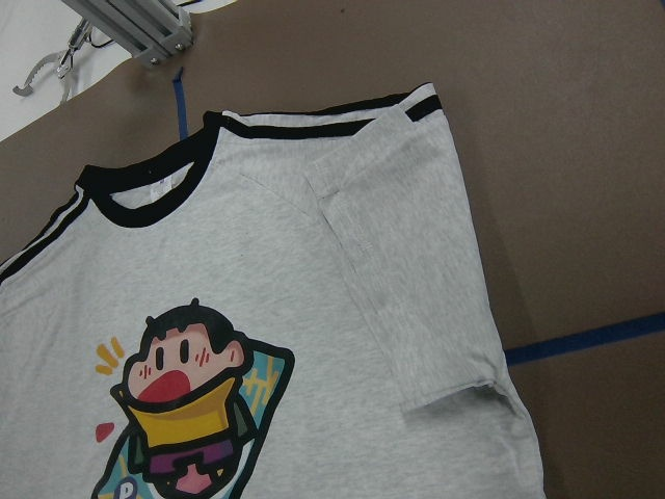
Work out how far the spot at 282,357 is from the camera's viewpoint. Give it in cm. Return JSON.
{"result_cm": 36.9}
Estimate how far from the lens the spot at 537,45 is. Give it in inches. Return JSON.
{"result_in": 13.6}
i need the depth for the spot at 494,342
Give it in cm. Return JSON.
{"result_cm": 29.8}
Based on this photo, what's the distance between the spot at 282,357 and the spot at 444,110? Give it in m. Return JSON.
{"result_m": 0.225}
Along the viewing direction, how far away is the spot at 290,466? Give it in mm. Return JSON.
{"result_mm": 344}
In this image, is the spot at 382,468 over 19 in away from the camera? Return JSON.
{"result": false}
